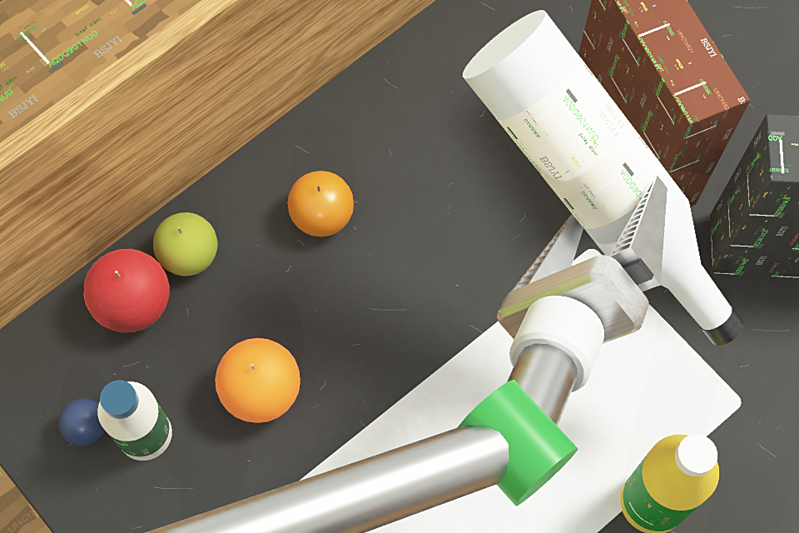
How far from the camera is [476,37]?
51.02 inches

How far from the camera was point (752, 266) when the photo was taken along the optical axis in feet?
3.83

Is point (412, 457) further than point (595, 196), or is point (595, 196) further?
point (595, 196)

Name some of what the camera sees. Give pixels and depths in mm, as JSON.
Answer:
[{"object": "ball", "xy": [81, 422], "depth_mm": 1091}]

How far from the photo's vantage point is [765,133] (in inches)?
40.54

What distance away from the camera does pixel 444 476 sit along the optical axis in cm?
71.1

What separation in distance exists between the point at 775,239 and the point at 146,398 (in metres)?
0.58

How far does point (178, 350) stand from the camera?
116.1 centimetres

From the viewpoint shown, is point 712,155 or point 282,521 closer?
point 282,521

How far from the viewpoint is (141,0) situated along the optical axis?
7.681 ft

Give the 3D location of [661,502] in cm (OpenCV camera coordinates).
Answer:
(21.3, 19.2, 99.2)

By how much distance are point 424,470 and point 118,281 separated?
1.628 ft

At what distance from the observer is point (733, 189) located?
1.13 meters

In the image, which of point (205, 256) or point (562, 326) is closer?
point (562, 326)

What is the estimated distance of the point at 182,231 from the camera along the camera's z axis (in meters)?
1.15

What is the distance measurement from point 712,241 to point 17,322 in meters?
0.68

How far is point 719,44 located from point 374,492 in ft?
2.58

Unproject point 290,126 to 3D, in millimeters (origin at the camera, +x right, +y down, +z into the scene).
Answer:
(-112, -144, 1255)
